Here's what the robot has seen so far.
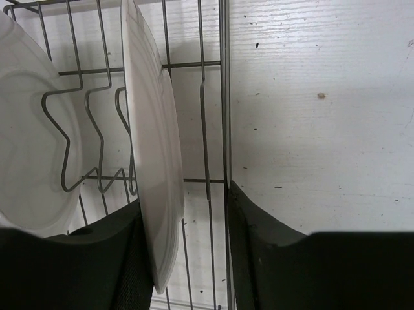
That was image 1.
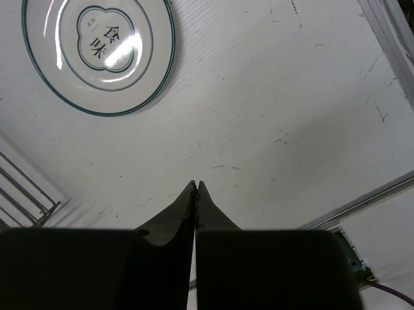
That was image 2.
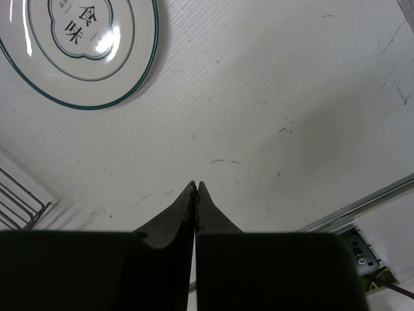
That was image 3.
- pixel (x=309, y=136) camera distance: 29 cm
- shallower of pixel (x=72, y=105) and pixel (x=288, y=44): pixel (x=288, y=44)
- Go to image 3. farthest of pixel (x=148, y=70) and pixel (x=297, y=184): pixel (x=297, y=184)
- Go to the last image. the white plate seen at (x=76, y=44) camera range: 28 cm
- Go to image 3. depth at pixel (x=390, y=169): 30 cm
